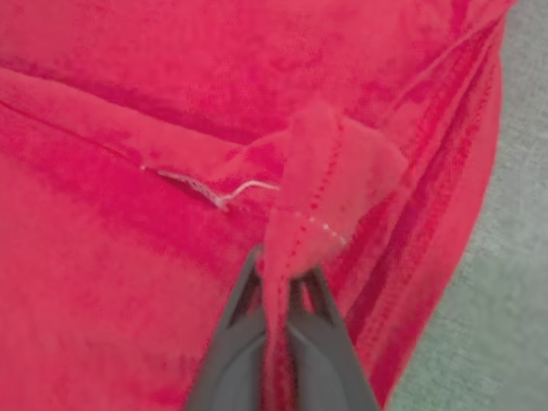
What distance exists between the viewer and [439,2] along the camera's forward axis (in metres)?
0.162

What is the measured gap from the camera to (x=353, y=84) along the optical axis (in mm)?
157

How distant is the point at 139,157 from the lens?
157mm

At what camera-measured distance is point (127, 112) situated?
160 mm

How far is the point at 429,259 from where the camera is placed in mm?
142

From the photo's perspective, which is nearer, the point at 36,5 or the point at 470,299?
the point at 470,299

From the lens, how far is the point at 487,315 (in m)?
0.141

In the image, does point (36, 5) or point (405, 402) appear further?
point (36, 5)

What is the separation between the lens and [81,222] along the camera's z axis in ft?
0.511

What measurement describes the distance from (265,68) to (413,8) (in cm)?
5.7

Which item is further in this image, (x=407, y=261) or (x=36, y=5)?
(x=36, y=5)

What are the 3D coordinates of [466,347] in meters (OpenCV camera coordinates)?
(0.060, 0.044, 0.139)

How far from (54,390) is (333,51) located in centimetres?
14.9

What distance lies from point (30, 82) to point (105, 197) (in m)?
0.053

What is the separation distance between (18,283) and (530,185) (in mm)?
176

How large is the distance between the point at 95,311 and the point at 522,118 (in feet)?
0.522

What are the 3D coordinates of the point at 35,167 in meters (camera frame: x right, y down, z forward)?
(-0.086, -0.014, 0.162)

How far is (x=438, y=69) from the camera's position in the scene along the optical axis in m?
0.154

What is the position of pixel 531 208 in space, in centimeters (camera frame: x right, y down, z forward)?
(8.5, 0.1, 14.9)

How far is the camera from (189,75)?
16.7 centimetres

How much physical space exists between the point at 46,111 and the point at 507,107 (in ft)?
0.543
